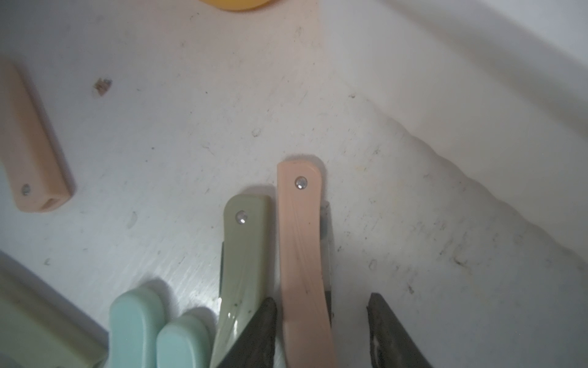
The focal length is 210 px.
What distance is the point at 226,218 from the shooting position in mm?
99

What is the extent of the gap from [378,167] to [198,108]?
104 millimetres

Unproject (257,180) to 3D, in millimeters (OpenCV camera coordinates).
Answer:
(-22, -4, 109)

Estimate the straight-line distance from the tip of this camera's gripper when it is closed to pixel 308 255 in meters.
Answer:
0.02

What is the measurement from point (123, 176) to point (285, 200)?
0.09m

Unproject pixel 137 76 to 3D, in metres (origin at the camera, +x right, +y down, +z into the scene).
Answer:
(-0.097, -0.062, 0.122)

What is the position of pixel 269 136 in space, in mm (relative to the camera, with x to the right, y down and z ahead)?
(-17, -26, 112)

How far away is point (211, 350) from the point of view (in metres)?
0.10

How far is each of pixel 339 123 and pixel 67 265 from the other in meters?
0.16

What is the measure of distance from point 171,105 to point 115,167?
0.04 meters

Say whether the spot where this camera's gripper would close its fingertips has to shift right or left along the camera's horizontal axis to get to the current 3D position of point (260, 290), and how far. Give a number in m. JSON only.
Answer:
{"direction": "left", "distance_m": 0.023}

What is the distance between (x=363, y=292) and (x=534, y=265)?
0.266ft

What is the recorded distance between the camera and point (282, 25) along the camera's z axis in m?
0.12

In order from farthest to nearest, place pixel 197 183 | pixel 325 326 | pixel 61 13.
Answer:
1. pixel 61 13
2. pixel 197 183
3. pixel 325 326

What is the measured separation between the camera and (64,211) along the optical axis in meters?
0.11

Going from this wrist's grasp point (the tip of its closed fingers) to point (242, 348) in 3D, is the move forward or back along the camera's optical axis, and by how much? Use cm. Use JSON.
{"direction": "back", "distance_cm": 3.0}

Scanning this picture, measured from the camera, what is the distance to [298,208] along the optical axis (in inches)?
3.72

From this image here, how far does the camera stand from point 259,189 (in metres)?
0.11

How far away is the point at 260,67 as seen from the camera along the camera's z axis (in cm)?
11.9

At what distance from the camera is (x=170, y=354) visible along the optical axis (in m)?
0.09

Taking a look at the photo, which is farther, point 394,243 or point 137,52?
point 137,52

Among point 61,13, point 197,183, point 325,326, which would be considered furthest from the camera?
point 61,13

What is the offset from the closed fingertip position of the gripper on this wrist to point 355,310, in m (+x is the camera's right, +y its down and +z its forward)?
(0.021, 0.003, 0.003)

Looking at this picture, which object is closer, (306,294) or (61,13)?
(306,294)

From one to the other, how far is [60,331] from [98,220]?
0.05 m

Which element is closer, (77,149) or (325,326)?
(325,326)

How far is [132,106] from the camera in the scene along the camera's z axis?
0.393 ft
